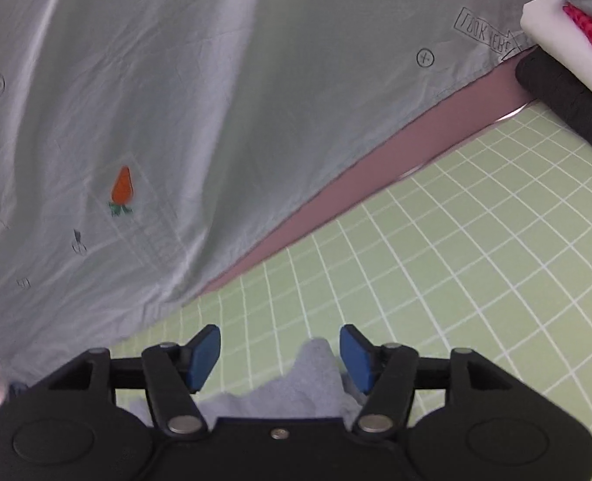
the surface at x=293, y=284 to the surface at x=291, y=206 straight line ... 0.10 m
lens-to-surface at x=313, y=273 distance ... 0.25 m
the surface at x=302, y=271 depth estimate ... 0.26 m
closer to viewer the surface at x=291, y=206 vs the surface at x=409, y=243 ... The surface at x=409, y=243
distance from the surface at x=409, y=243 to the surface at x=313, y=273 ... 0.08 m
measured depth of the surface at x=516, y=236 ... 0.18 m
